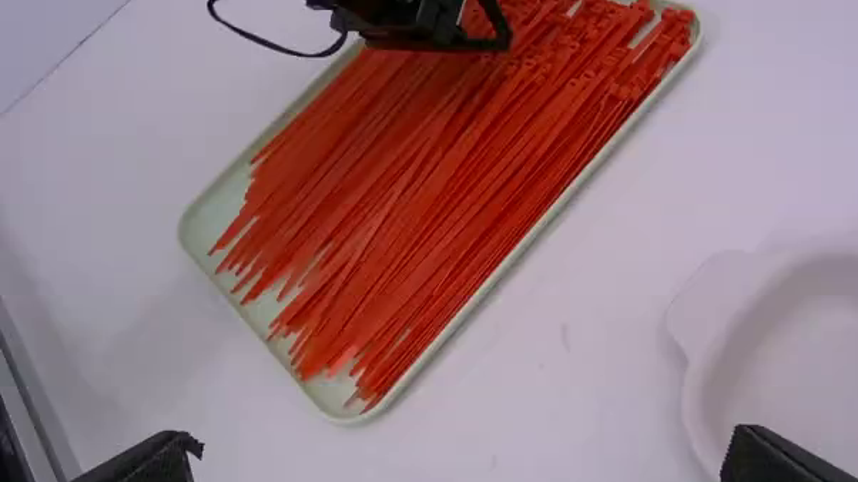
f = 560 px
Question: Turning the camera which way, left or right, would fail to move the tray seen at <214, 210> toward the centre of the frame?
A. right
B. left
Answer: A. right

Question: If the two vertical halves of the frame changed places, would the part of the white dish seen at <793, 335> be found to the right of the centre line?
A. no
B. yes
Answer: A. no

